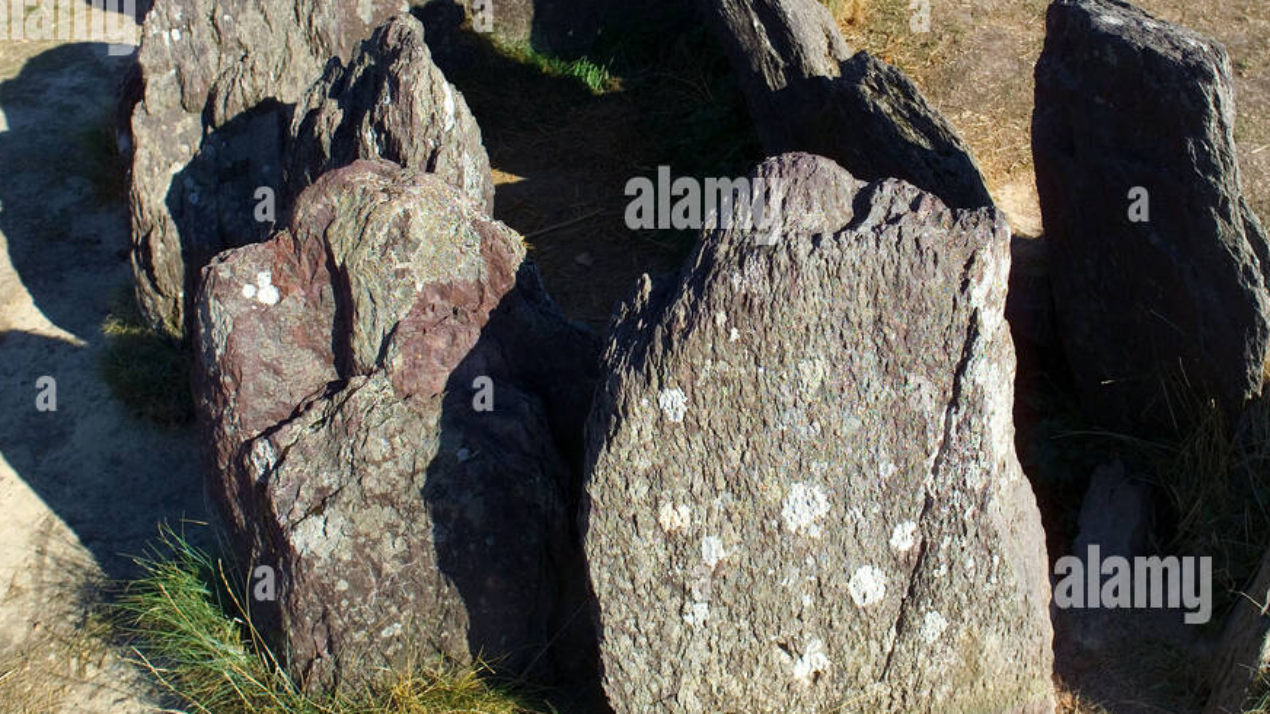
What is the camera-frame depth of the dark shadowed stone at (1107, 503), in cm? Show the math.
Edge pixels: (1112, 460), (1112, 555)
True span parallel to the image plane ≈ 30.9 cm
Span in pixels = 555 − 460 = 95 px
Focal length ≈ 1240 px
Distance from the camera = focal length × true span ÷ span in pixels = 1240 × 30.9 ÷ 95 = 403.3 cm
